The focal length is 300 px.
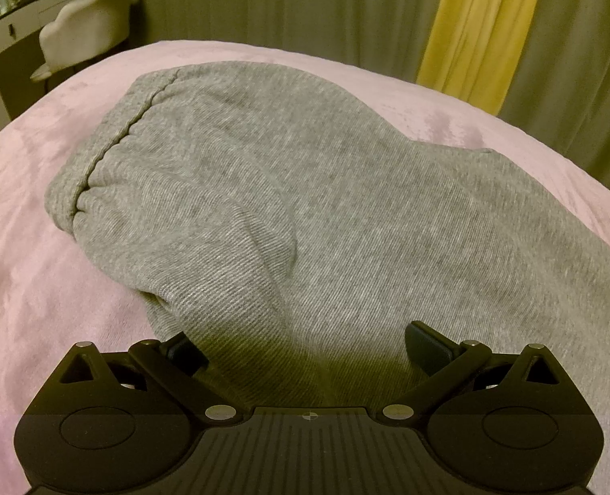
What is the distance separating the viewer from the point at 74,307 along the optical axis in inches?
5.57

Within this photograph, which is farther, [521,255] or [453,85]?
[453,85]

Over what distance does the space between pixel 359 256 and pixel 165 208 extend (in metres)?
0.109

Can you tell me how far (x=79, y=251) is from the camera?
0.163m

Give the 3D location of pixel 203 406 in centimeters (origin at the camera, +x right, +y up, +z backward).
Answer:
(-2.4, -3.8, -6.2)

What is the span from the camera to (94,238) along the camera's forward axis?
130mm

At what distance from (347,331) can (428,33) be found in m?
1.014

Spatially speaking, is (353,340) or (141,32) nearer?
(353,340)

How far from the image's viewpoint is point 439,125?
271 millimetres

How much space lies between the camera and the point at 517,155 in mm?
283

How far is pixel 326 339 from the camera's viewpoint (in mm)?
142

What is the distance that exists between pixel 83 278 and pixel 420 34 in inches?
41.81

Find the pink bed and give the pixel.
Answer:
[46, 228]

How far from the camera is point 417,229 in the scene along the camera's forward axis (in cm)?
18.5

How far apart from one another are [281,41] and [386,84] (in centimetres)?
84.7

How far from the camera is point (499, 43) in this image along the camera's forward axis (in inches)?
25.97

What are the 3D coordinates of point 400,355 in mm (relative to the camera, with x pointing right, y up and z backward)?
(48, -54, -139)

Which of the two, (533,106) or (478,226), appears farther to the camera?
(533,106)

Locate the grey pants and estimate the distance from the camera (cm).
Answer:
[308,212], 18.5 cm
